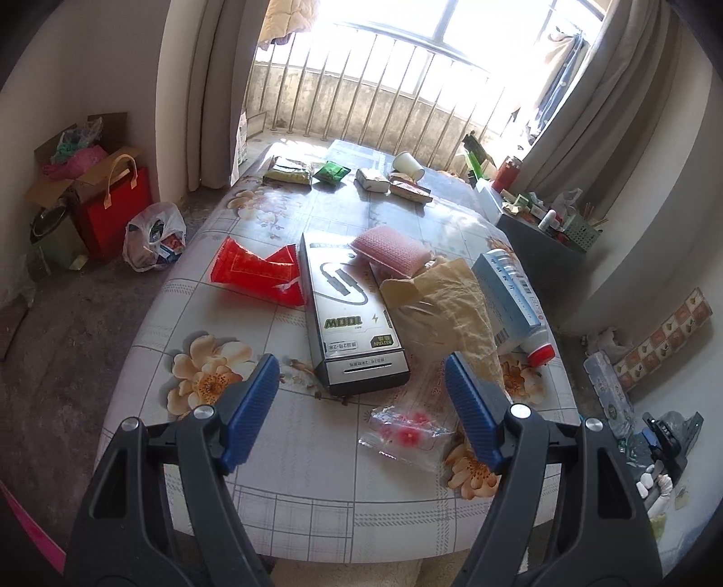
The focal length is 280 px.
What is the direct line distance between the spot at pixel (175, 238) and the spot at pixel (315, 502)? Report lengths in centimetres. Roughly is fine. 104 centimetres.
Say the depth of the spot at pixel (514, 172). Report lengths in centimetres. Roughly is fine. 106 centimetres.
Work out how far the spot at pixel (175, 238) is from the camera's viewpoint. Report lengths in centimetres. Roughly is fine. 87 centimetres.
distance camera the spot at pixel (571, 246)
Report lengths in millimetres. 1015 millimetres.
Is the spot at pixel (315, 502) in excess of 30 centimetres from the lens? No.
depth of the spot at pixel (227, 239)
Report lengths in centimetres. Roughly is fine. 30 centimetres.
